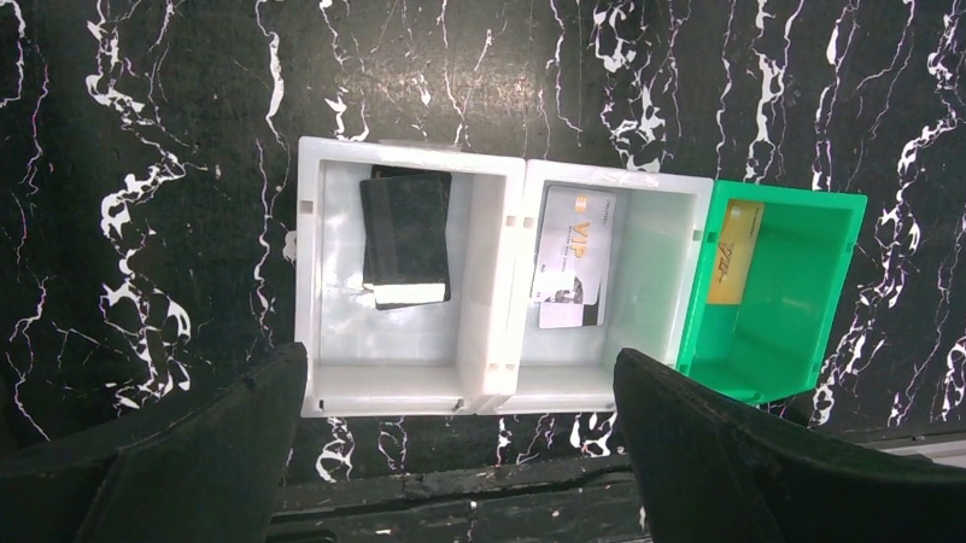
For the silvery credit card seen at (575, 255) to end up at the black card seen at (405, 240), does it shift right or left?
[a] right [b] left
b
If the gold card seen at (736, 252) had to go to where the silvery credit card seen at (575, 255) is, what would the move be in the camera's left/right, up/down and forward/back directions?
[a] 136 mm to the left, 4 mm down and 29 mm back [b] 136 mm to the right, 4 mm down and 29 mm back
a
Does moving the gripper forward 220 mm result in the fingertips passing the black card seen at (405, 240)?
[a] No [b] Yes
b
